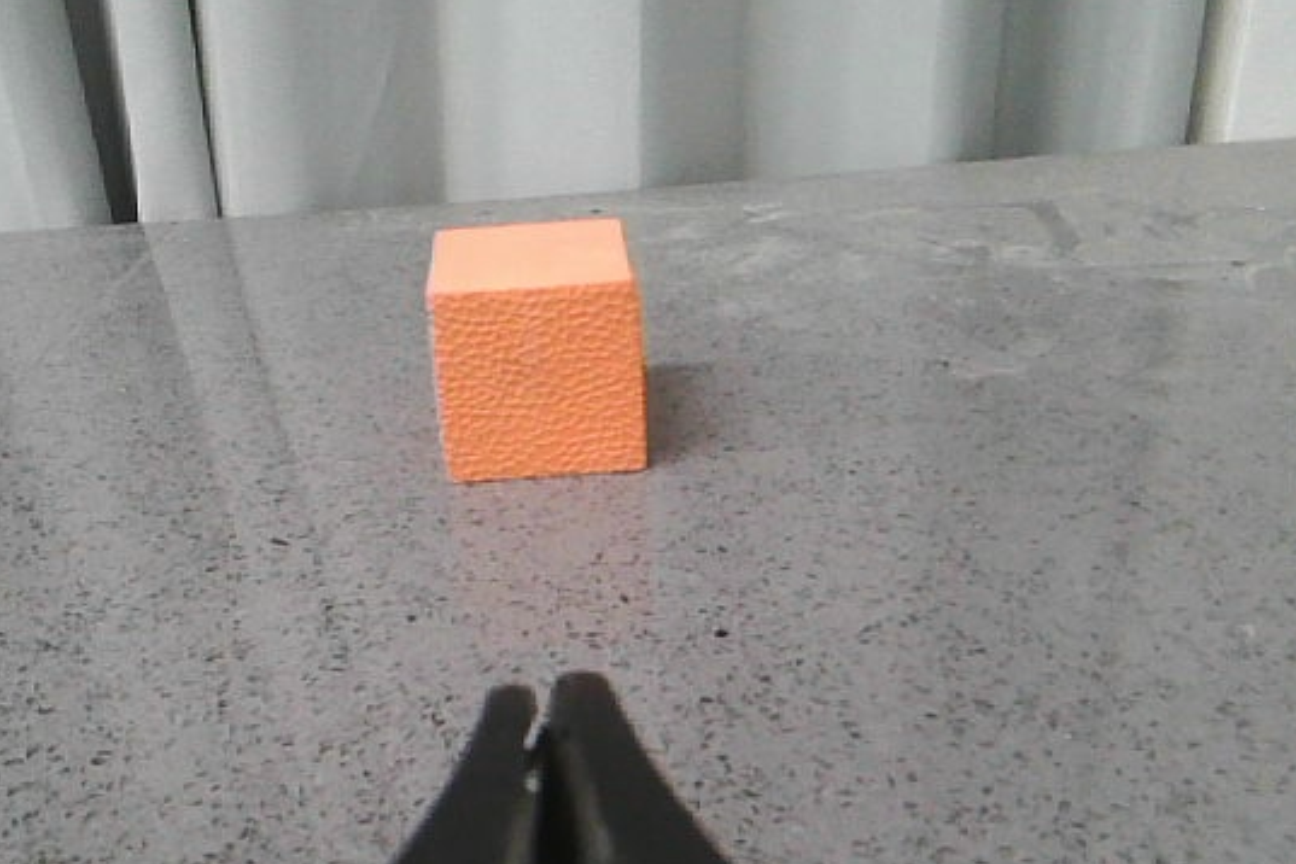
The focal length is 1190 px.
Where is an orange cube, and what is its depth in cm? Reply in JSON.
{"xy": [532, 302], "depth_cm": 32.7}
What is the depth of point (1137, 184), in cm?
58.5
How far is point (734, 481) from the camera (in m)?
0.343
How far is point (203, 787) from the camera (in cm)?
24.1
